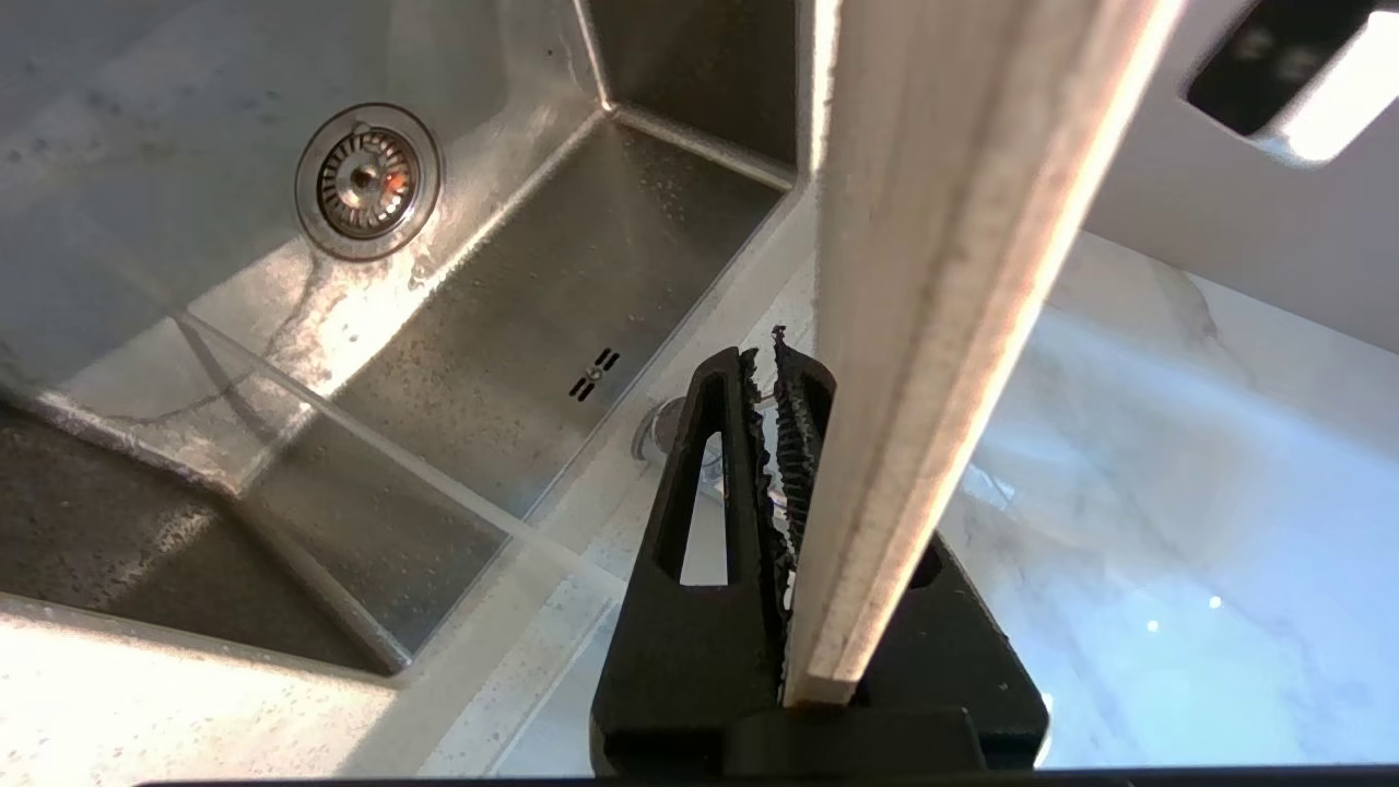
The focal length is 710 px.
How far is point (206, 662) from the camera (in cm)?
30.2
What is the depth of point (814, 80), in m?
0.533
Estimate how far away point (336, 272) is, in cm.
51.9
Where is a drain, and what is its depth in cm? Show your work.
Position in the image: (366, 171)
Opposite edges: (367, 104), (367, 259)
Size in pixels = 259 − 104 = 155 px
True size ≈ 11.2 cm
Depth = focal length × true size ÷ size in pixels = 710 × 11.2 ÷ 155 = 51.3 cm
